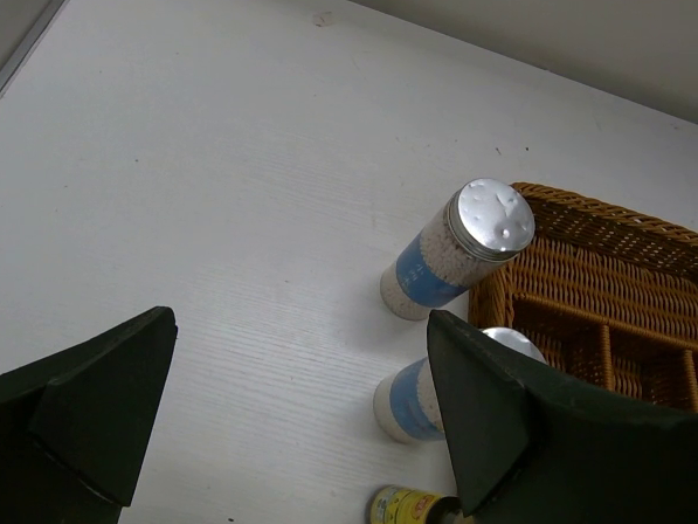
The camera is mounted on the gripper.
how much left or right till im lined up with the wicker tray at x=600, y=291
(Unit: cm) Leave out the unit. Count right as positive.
30.0
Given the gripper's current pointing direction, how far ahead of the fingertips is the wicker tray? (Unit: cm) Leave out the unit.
20.1
